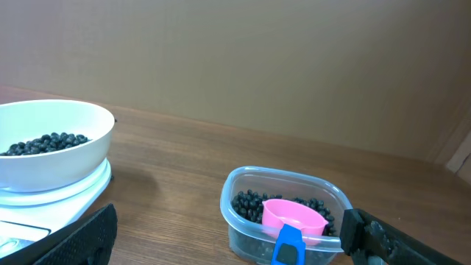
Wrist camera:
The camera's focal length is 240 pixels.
lateral offset of the white bowl located at <45, 171> from the gripper fingers? Roughly is fine.
Answer: It's 21 cm left.
lateral offset of the pink scoop located at <275, 217> from the gripper fingers? Roughly is fine.
Answer: It's 5 cm right.
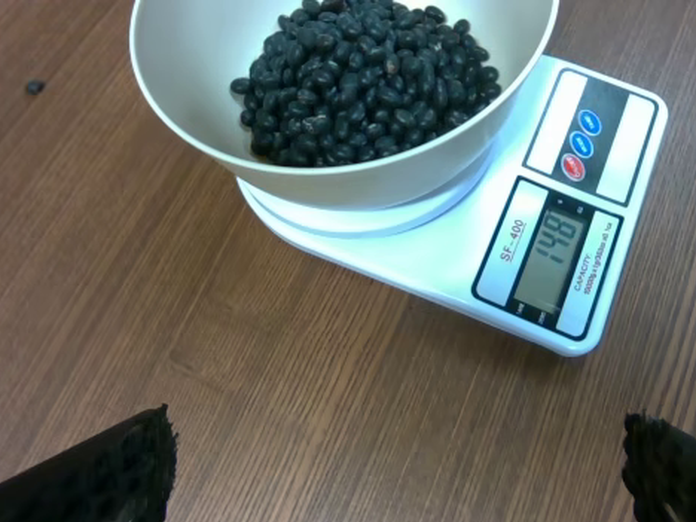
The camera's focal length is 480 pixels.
lateral offset of the scale located at <506, 247> from the gripper fingers? Roughly is fine.
Answer: It's 5 cm right.
lateral offset of the bowl located at <198, 37> from the gripper fingers? Roughly is fine.
Answer: It's 10 cm left.
